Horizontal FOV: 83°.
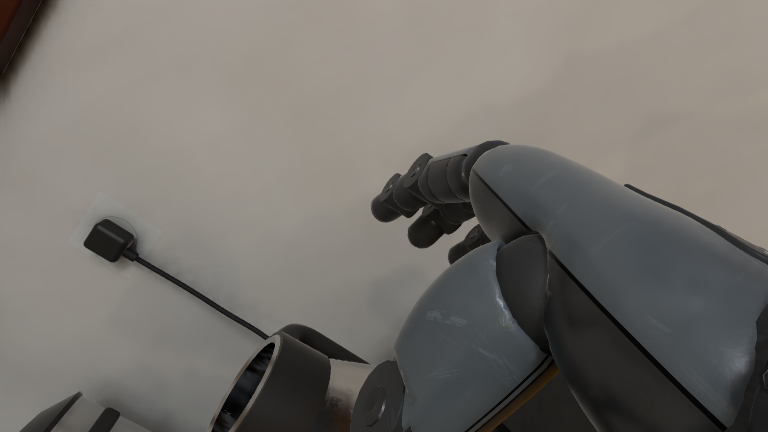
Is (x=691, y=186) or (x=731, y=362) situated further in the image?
(x=691, y=186)

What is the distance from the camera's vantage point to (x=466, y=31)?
456 mm

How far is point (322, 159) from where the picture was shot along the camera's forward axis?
492mm

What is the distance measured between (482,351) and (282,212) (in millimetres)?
450

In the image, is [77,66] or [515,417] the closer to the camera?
[515,417]

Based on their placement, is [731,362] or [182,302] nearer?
[731,362]

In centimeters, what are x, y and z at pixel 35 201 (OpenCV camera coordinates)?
(-39.1, -1.6, 48.9)

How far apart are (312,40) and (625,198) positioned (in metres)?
0.426

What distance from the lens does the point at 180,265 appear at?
1.723ft

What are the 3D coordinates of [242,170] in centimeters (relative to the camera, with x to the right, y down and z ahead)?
(-15.9, -5.1, 49.1)

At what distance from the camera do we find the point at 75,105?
0.458m

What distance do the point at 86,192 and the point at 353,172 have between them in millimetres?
300

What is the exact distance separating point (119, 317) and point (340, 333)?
0.275 meters

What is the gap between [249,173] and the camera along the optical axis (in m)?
0.493

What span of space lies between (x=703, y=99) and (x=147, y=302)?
27.49 inches

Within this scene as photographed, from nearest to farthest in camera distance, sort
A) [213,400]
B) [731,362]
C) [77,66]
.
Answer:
1. [731,362]
2. [77,66]
3. [213,400]

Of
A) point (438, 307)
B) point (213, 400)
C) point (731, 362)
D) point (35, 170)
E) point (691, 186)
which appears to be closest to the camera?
point (731, 362)

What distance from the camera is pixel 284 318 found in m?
0.558

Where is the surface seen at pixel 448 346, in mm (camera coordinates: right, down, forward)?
(13, 26, 87)

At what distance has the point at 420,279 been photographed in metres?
0.551

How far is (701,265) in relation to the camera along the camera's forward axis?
0.062 m

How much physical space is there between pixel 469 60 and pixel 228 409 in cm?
39.4

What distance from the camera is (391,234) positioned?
52.8 centimetres
